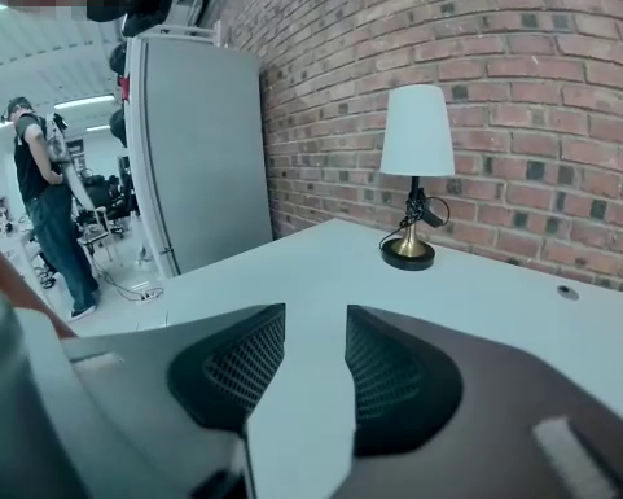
More than 20 cm between the camera and the surface at (333,318)? True or false?
Answer: true
Okay, how far behind the surface at (387,75) does the surface at (170,157) sit? Measure in cm. Number only.
Answer: 18.7
How far from the camera would you say the surface at (139,161) is? Measure in cm. Number only.
Answer: 49.8
What's the distance to the surface at (134,223) from the camera position? Measure in cm. Number only.
Answer: 160.7
How far does the camera sit from the surface at (448,136)? Measure in cm. Number only.
Answer: 27.6
Based on this photo, what's the distance between the surface at (387,75) and the surface at (134,223)? Measure in cm. Number only.
Answer: 238.6
Does the surface at (245,43) lie beyond 30 cm of the camera? True or false?
Answer: true
